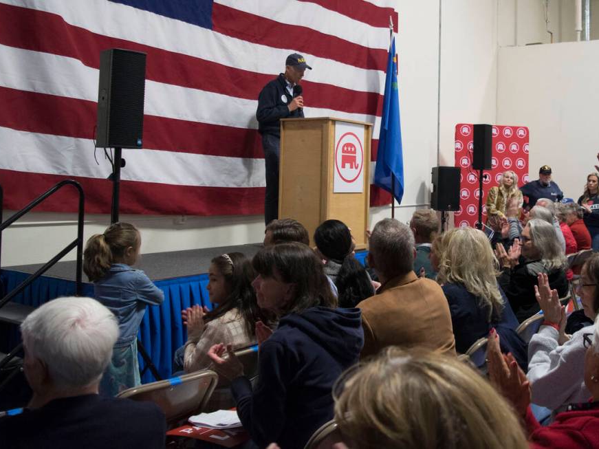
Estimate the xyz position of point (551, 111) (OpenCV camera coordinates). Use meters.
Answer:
(4.27, -1.92, 11.04)

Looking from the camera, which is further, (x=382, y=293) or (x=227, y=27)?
(x=227, y=27)

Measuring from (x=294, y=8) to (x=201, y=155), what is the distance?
201cm

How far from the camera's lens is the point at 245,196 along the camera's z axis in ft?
19.8

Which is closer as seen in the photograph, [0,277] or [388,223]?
[388,223]

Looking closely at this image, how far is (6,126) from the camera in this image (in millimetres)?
4171

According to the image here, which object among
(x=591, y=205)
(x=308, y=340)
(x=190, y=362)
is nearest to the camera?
(x=308, y=340)

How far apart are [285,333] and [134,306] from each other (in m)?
1.67

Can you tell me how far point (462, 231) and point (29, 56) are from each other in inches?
120

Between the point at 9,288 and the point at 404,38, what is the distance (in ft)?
20.5

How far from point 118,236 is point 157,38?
254 cm

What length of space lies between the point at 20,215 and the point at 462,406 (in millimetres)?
3037

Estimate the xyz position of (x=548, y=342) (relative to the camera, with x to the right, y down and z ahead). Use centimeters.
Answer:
(85, 40, 223)

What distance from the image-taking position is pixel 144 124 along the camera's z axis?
5091 mm

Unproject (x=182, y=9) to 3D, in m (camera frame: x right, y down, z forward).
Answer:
(-0.97, -1.78, 5.36)

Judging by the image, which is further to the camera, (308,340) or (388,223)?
(388,223)

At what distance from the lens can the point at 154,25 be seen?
5166 millimetres

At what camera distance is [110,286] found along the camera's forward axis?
10.4ft

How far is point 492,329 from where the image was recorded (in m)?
1.93

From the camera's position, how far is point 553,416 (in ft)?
6.80

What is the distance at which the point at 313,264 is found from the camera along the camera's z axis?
6.70 feet

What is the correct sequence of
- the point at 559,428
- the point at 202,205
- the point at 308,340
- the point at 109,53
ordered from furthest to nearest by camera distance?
1. the point at 202,205
2. the point at 109,53
3. the point at 308,340
4. the point at 559,428

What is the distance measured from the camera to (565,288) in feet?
11.6
